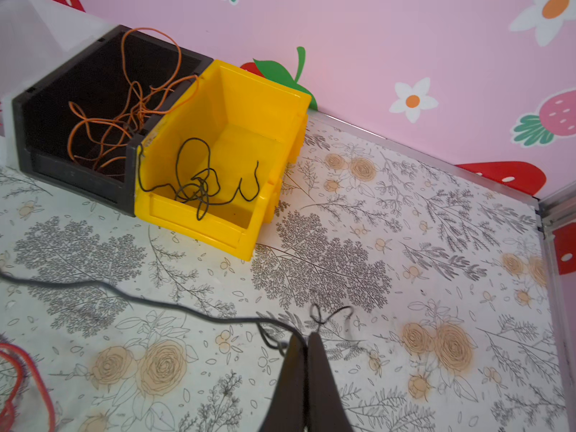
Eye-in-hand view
Which one is more in the foreground, the spot at x=345, y=352 or the spot at x=401, y=25? Tell me briefly.
Pretty sure it's the spot at x=345, y=352.
How far does the camera sit from the spot at x=149, y=212? Tell me briefly.
Roughly 242 mm.
Depth reading at the spot at x=424, y=293? Tell me briefly.
About 264 mm from the camera.
Does the gap between the lens and the spot at x=48, y=166 exceed 350 mm?
Nope.
The spot at x=215, y=328: less than 400 mm from camera?
Yep.
How far away from the viewer does the spot at x=203, y=273 sit? Tell me briefly.
It's about 258 mm away.
